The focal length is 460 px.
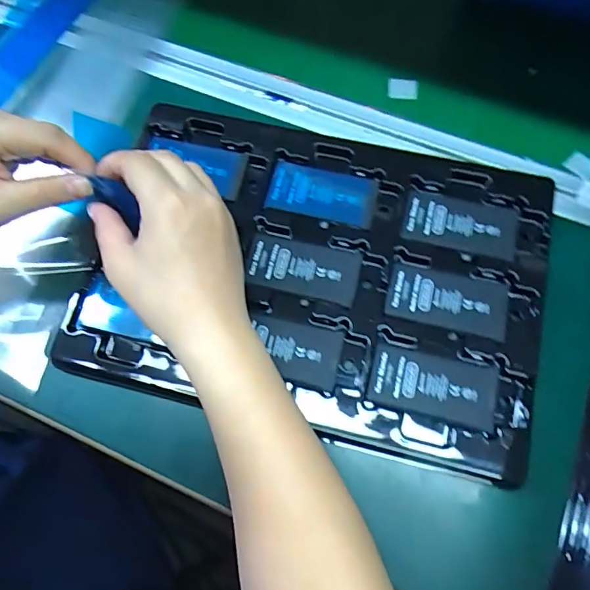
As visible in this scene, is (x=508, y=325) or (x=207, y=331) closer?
(x=207, y=331)

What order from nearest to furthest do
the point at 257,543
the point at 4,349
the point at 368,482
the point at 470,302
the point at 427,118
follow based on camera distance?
the point at 257,543
the point at 368,482
the point at 470,302
the point at 4,349
the point at 427,118

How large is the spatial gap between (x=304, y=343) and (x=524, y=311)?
0.159 metres

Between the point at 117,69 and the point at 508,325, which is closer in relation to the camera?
the point at 508,325

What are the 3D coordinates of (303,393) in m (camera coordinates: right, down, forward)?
(0.006, 0.068, 0.316)

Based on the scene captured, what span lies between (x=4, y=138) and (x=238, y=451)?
0.228 meters

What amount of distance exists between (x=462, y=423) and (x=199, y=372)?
0.180 meters

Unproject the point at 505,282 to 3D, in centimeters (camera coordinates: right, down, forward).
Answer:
(15.3, -0.9, 33.3)

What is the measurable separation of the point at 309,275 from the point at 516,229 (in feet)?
0.525

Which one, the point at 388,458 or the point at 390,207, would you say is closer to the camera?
the point at 388,458

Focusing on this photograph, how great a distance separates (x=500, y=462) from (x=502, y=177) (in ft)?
0.682

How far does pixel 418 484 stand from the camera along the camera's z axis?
297 mm

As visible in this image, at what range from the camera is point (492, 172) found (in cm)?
35.5

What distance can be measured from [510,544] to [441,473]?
0.059m

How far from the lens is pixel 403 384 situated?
31.4cm

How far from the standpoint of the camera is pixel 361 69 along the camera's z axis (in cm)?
42.2

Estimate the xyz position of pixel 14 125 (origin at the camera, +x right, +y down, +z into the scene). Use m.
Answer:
(-0.168, -0.101, 0.273)

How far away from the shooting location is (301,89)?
0.410 m

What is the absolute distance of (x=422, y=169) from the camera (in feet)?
1.176

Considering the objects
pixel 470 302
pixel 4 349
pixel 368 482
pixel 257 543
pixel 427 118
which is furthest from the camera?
pixel 427 118

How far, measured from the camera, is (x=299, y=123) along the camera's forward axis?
400 millimetres

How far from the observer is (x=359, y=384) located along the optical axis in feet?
1.034

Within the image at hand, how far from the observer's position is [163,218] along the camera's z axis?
0.244m
